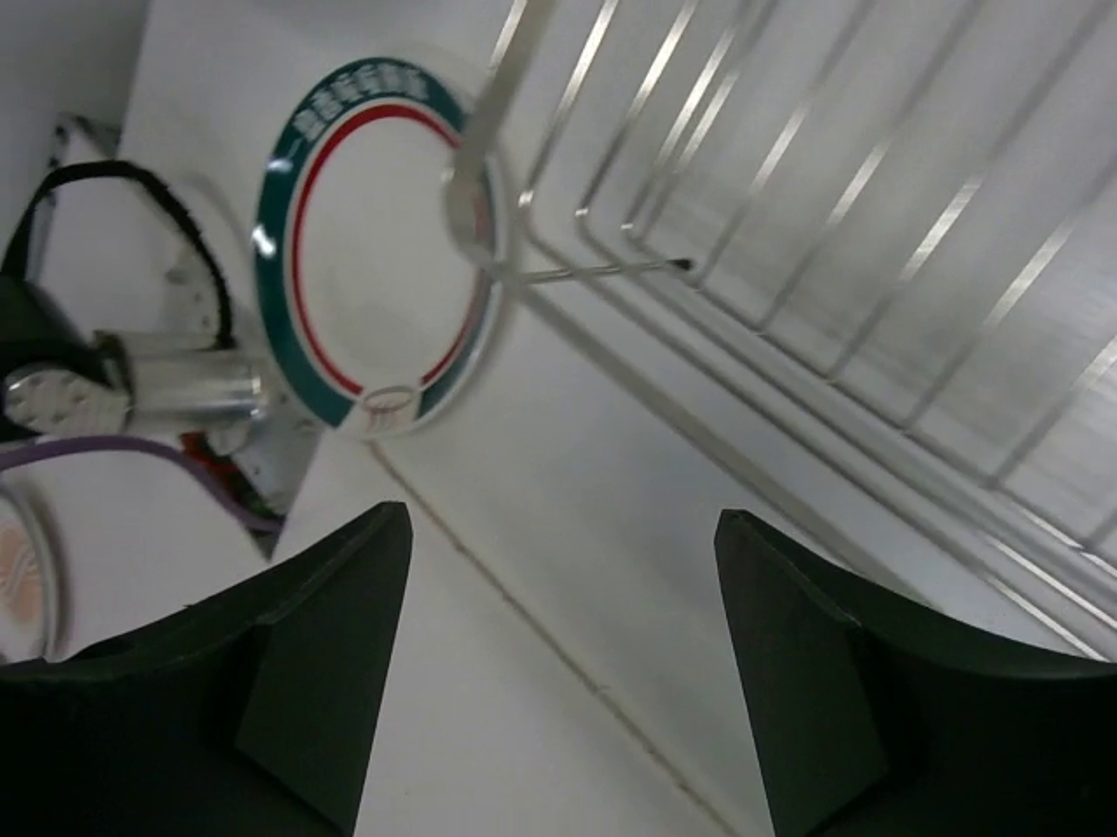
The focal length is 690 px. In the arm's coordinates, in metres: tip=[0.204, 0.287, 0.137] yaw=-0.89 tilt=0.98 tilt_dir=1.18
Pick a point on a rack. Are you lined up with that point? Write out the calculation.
Rack: at (847, 210)
Where the gripper would land if lowered straight down: (777, 468)
Error right in the picture ≈ 0.027 m
Error up in the picture ≈ 0.097 m
Picture right, in the arm's axes = (cos(yaw), sin(yaw)) = (cos(-0.89), sin(-0.89)) = (0.629, -0.777)
Picture up, in the arm's axes = (-sin(yaw), cos(yaw)) = (0.777, 0.629)
Move = error right × picture right + error up × picture up = 0.027 × (0.629, -0.777) + 0.097 × (0.777, 0.629) = (0.092, 0.040) m
New position = tip + move = (0.204, 0.287) + (0.092, 0.040) = (0.296, 0.327) m
Length of the move = √(0.092² + 0.040²) = 0.100 m
Lined up (within 0.02 m)? 0.100 ≥ 0.02, so no
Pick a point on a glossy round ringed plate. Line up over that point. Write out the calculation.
Glossy round ringed plate: at (377, 313)
Where the gripper would land if lowered straight down: (777, 468)
Error right in the picture ≈ -0.222 m
Error up in the picture ≈ 0.077 m
Picture right, in the arm's axes = (cos(yaw), sin(yaw)) = (cos(-0.89), sin(-0.89)) = (0.629, -0.777)
Picture up, in the arm's axes = (-sin(yaw), cos(yaw)) = (0.777, 0.629)
Move = error right × picture right + error up × picture up = -0.222 × (0.629, -0.777) + 0.077 × (0.777, 0.629) = (-0.080, 0.221) m
New position = tip + move = (0.204, 0.287) + (-0.080, 0.221) = (0.124, 0.508) m
Length of the move = √((-0.080)² + 0.221²) = 0.235 m
Lined up already (within 0.02 m)? 0.235 ≥ 0.02, so no
